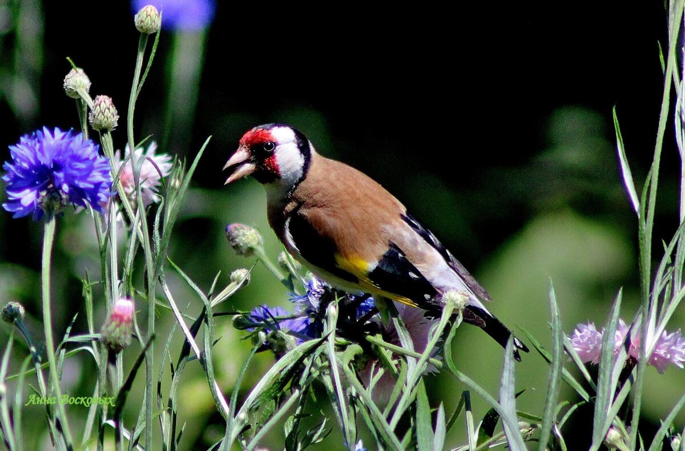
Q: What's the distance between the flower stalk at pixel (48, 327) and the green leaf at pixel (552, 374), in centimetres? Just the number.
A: 17.7
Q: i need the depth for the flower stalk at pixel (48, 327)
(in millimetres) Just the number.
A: 429
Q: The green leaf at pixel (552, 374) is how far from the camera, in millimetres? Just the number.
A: 419
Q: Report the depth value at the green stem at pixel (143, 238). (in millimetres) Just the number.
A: 453
